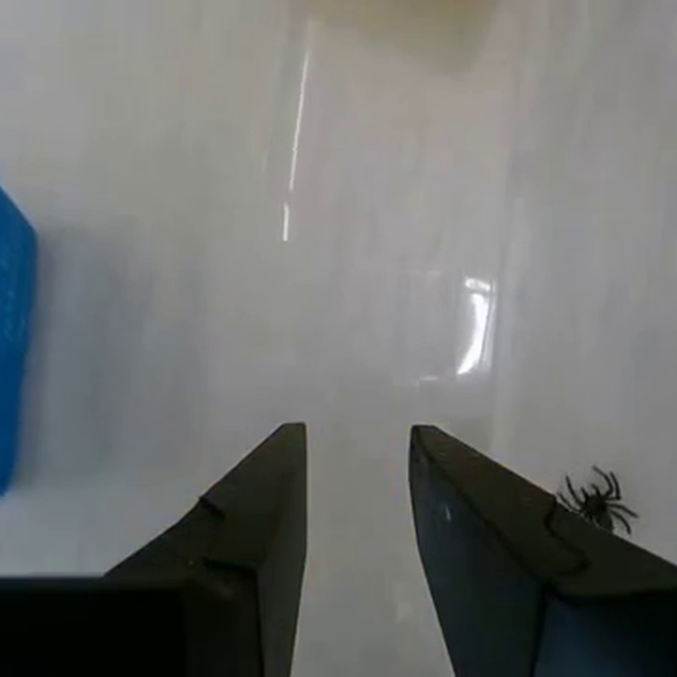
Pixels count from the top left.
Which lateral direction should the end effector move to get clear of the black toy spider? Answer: left
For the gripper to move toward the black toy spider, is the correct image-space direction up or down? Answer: down
